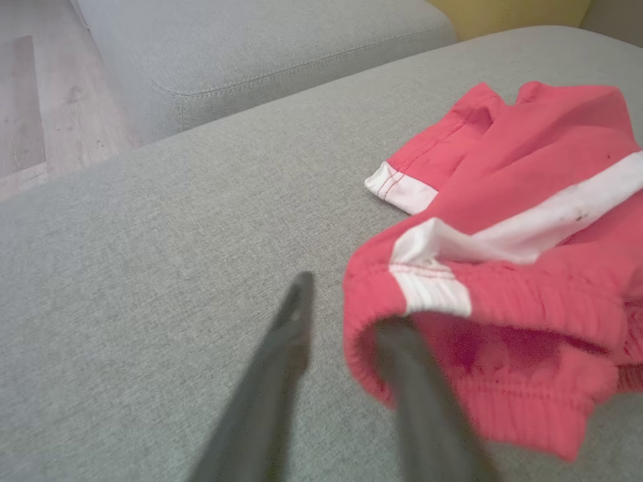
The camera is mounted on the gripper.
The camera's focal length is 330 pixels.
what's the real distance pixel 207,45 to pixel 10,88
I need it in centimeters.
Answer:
~130.3 cm
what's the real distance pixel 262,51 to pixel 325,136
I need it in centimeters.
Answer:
~28.7 cm
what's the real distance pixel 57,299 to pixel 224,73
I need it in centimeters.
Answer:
~37.0 cm
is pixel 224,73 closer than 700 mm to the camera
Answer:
yes
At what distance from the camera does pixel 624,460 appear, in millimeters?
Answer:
~125 mm
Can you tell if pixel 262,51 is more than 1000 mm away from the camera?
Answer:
no
